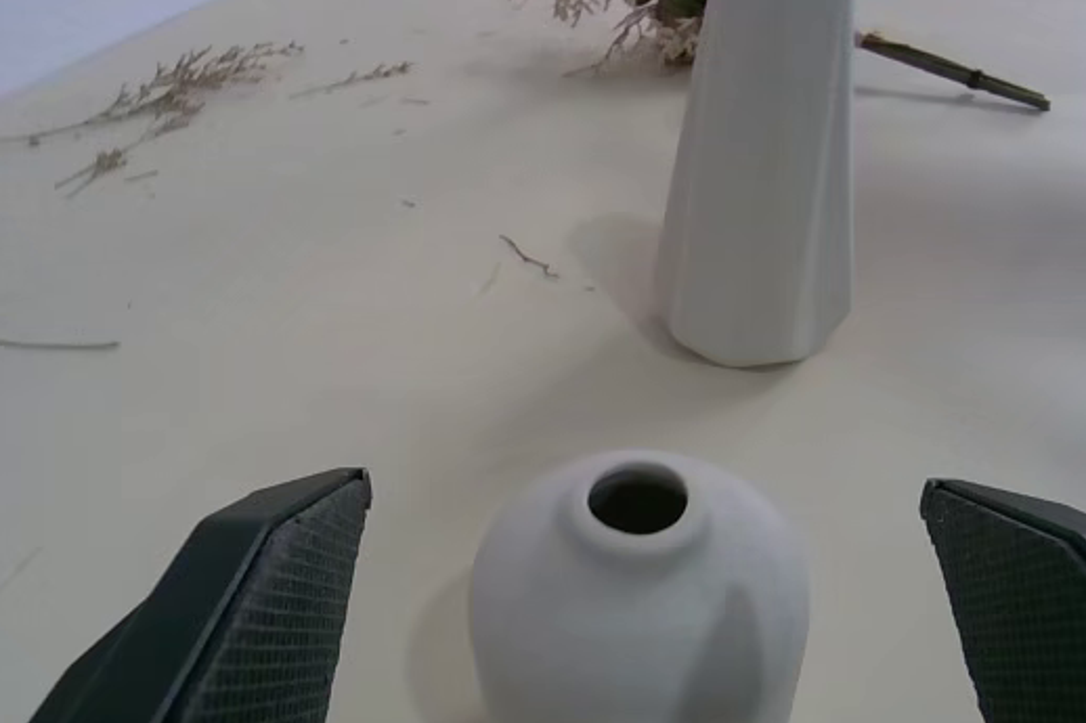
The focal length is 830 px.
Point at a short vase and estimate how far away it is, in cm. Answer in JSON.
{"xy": [638, 656], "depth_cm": 13.4}
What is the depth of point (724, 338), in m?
0.309
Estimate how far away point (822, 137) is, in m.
0.258
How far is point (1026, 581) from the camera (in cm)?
8.1
